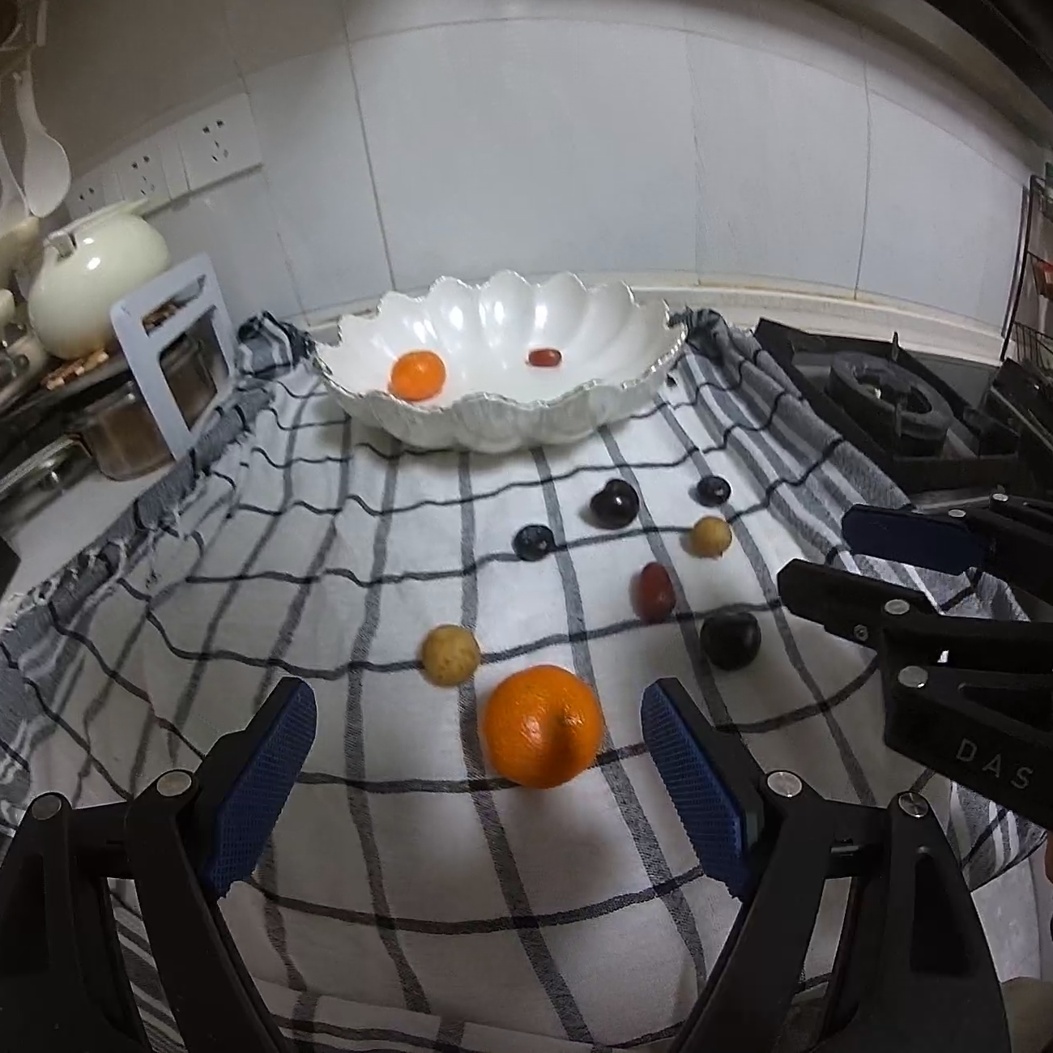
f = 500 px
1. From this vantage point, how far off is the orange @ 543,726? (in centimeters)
16.4
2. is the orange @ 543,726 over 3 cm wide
Yep
